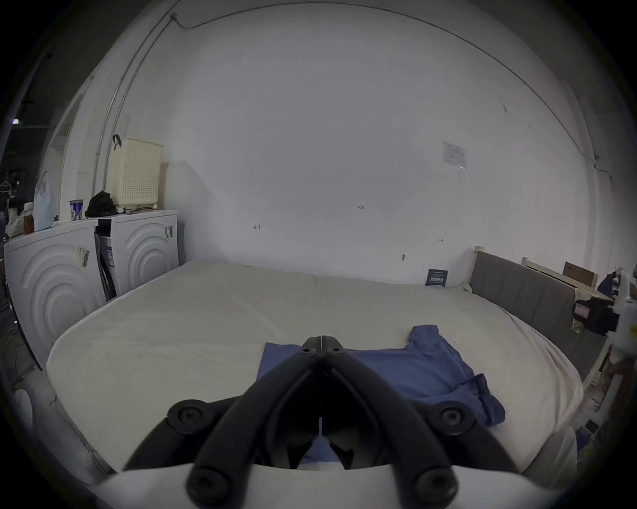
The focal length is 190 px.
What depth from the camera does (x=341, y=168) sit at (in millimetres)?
1087

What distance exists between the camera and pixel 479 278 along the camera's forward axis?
0.994 metres

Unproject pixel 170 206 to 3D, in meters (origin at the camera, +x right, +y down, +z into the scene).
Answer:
(-1.191, -0.393, 1.182)

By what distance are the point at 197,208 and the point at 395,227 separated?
1.389 m

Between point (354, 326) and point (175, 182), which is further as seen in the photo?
point (175, 182)

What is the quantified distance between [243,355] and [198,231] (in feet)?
3.688

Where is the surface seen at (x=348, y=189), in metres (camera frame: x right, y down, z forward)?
(0.183, -0.409, 1.113)

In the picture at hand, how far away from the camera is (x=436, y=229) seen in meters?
1.138

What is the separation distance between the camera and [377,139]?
103.1cm

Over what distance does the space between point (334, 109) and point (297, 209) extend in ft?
2.361

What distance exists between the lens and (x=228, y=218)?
1.186 meters

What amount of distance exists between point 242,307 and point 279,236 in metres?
0.615

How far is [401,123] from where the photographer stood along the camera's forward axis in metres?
0.990

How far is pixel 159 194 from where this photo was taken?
116.3cm

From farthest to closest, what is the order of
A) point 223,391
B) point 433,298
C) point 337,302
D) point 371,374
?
point 433,298 → point 337,302 → point 223,391 → point 371,374

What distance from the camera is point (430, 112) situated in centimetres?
94.5

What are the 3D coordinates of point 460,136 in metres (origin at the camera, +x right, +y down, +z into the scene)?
(1.060, -0.892, 0.966)

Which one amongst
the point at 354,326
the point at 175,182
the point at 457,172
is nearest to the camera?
the point at 354,326

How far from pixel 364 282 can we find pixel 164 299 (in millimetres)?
1063

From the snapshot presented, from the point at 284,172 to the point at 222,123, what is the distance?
64.4cm

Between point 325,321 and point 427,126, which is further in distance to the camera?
point 427,126

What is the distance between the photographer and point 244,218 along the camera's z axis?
1181 mm

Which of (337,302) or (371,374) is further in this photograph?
(337,302)
